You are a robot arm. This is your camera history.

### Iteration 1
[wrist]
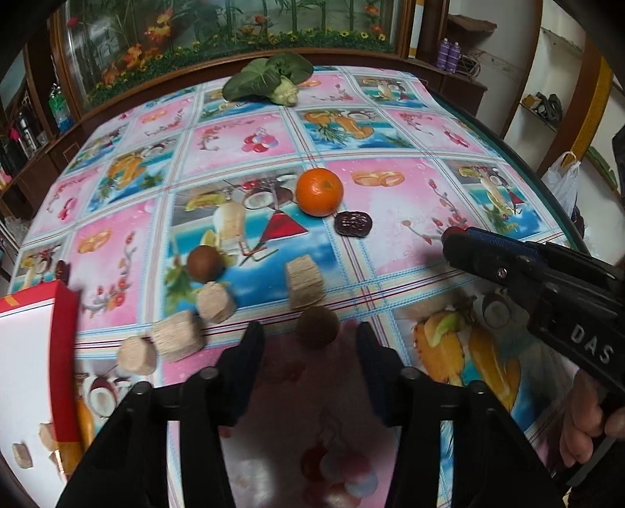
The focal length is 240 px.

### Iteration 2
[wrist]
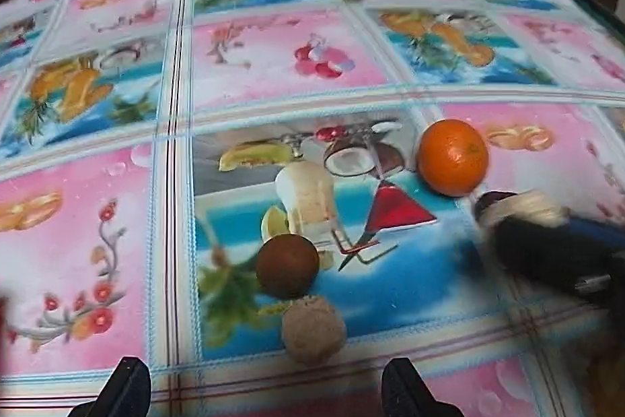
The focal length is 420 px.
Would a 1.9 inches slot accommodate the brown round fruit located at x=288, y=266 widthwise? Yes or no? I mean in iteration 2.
Yes
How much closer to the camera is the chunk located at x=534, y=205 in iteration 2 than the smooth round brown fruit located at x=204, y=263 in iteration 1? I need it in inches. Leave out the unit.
0.8
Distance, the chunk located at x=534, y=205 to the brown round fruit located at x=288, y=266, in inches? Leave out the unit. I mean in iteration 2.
3.5
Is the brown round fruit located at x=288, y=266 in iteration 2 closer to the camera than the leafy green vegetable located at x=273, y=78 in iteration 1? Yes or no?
Yes
